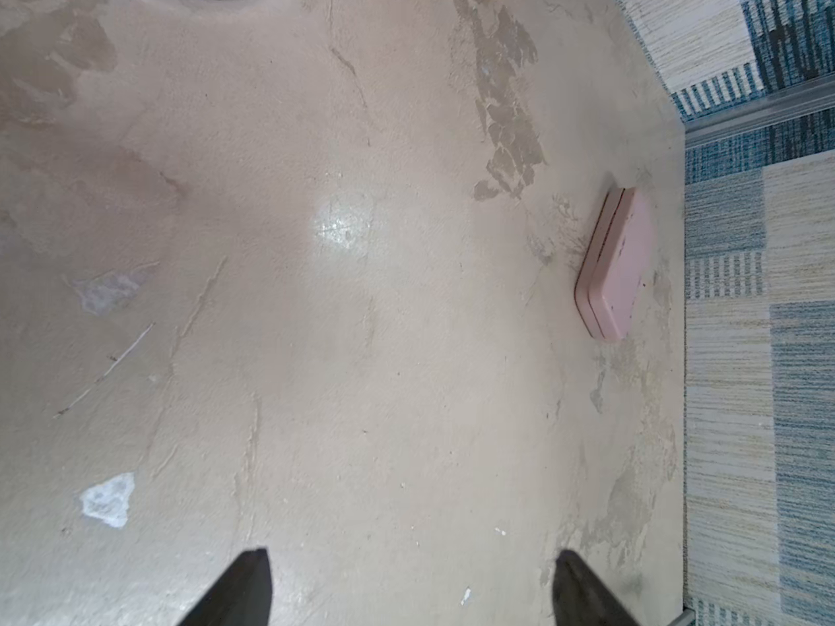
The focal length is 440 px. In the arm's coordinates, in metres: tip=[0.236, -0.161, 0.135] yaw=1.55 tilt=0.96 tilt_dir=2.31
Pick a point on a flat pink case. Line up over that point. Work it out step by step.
Flat pink case: at (616, 260)
Going straight down, the gripper lands at: (199, 488)
Offset right in the image ≈ 0.362 m
Offset up in the image ≈ 0.149 m
Image right, in the arm's axes = (cos(yaw), sin(yaw)) = (cos(1.55), sin(1.55)) = (0.021, 1.000)
Image up, in the arm's axes = (-sin(yaw), cos(yaw)) = (-1.000, 0.021)
Move = offset right · image right + offset up · image up = 0.362 · (0.021, 1.000) + 0.149 · (-1.000, 0.021) = (-0.141, 0.365) m
New position = tip + move = (0.236, -0.161) + (-0.141, 0.365) = (0.095, 0.204) m
Length of the move = √((-0.141)² + 0.365²) = 0.391 m
Lined up already (within 0.02 m)? 0.391 ≥ 0.02, so no
